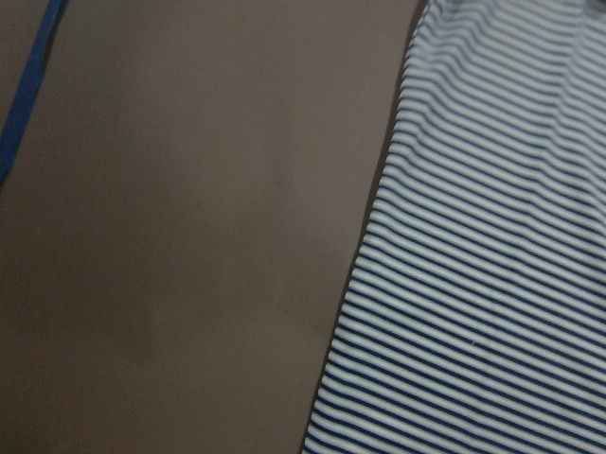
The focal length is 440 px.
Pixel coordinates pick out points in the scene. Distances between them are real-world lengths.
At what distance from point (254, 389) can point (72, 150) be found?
15.3 cm

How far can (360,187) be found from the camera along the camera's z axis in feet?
0.78

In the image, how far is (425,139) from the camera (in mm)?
243

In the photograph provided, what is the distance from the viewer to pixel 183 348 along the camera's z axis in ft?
0.73

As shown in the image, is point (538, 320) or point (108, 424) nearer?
point (108, 424)

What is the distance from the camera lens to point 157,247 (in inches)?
8.82

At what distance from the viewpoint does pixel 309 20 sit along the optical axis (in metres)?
0.24

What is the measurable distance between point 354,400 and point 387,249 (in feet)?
0.26

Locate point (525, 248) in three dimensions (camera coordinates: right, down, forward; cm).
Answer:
(12.4, 1.0, 24.7)

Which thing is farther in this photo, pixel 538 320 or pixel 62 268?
pixel 538 320

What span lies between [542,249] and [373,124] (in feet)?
0.39

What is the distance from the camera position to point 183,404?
220 mm

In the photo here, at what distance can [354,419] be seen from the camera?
225 millimetres

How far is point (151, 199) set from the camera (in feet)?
0.74

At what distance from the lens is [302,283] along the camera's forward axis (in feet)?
0.76

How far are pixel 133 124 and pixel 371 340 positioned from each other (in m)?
0.17

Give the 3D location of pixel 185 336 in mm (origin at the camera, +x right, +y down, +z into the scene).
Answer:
(-60, 54, 222)

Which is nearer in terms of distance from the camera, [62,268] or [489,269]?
[62,268]

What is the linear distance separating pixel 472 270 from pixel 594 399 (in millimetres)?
100

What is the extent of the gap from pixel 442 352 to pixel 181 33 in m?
0.22

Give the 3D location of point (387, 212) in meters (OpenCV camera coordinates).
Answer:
(0.045, -0.009, 0.237)
